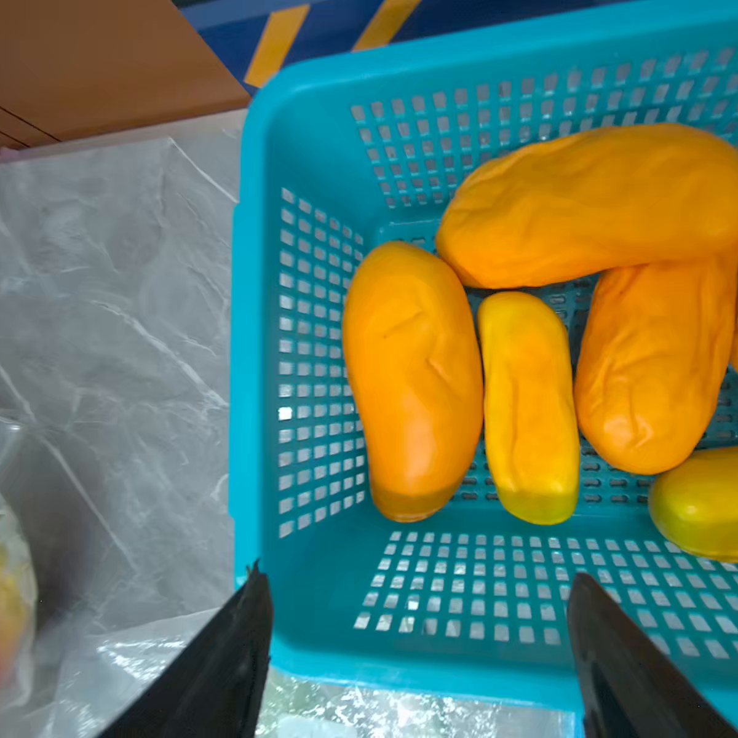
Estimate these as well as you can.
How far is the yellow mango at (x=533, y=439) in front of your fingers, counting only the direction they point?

0.116 metres forward.

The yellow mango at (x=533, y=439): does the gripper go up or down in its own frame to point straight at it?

Shift down.

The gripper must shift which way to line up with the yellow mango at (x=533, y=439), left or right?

Looks like right.

